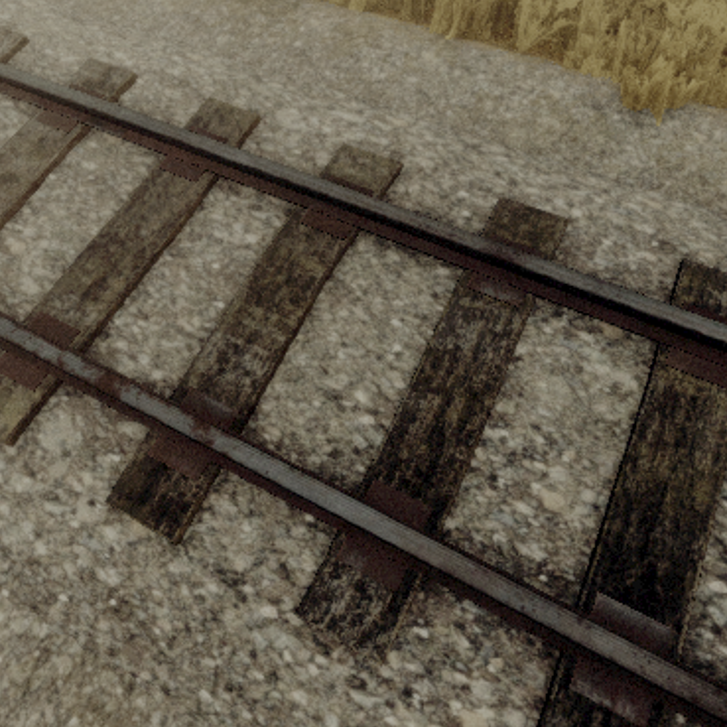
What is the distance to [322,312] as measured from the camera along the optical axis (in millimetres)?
3569

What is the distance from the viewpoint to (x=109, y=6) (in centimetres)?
498

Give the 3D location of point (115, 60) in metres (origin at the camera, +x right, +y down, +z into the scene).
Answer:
(-1.89, -2.31, 4.51)

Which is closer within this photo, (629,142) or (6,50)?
(629,142)

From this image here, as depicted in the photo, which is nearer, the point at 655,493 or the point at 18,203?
the point at 655,493

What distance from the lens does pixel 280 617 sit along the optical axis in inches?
119

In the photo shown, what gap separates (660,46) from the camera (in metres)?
4.40

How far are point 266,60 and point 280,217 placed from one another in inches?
64.3

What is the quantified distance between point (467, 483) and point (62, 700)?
6.82ft

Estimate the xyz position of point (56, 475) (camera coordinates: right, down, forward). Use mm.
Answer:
(-1563, 541, 3346)

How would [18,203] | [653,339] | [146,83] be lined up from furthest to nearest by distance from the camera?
[146,83] > [18,203] > [653,339]

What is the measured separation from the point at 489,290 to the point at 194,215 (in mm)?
1897

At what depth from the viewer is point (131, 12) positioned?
4.93m

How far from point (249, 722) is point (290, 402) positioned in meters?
1.39

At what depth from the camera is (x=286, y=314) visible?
3.52 m

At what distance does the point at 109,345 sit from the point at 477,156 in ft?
8.29

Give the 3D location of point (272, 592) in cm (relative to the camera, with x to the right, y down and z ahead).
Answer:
(-41, 101, 306)

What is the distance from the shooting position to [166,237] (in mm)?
3782

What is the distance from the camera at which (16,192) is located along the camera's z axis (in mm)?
4013

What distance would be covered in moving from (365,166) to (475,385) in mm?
1581

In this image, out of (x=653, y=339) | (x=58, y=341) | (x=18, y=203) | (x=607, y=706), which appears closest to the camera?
(x=607, y=706)

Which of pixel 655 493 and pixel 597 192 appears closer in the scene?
pixel 655 493

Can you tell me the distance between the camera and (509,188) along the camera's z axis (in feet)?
12.4
